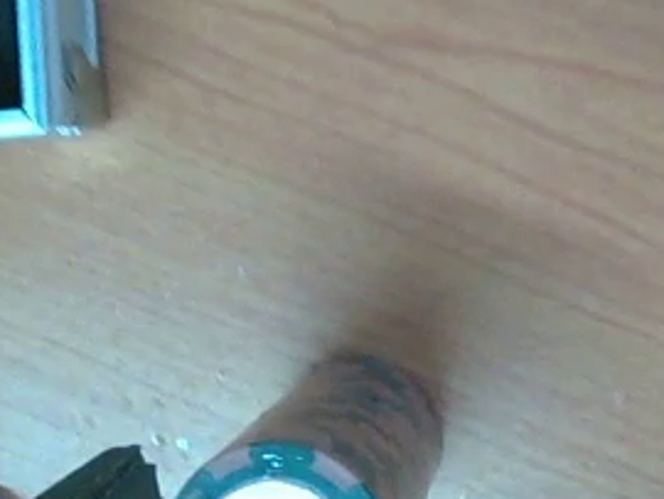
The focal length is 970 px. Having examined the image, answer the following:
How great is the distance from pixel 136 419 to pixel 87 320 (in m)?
0.027

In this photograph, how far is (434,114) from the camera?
225 mm

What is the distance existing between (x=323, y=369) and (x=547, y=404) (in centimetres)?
5.3

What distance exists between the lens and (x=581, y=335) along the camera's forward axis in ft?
0.735

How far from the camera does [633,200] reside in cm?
21.8

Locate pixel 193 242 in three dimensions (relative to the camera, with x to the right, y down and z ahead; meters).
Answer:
(-0.033, -0.002, 0.240)

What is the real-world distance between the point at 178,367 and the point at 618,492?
0.359 ft

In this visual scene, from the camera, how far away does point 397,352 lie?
0.765ft

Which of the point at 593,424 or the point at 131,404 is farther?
the point at 131,404

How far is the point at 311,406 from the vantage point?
194 millimetres

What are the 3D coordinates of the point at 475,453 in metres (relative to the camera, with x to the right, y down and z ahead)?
(0.035, 0.048, 0.232)

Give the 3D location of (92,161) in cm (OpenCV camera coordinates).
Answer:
(-5.7, -2.2, 24.2)

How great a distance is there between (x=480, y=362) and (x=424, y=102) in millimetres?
63

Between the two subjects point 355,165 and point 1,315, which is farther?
point 1,315

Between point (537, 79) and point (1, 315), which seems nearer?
point (537, 79)

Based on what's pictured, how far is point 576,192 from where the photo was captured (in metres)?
0.221

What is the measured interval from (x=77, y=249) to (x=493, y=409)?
108 mm

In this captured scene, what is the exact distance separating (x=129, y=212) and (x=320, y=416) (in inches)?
3.23

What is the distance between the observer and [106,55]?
239 millimetres

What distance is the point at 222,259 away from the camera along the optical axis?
0.783 ft

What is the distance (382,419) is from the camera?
0.200 m
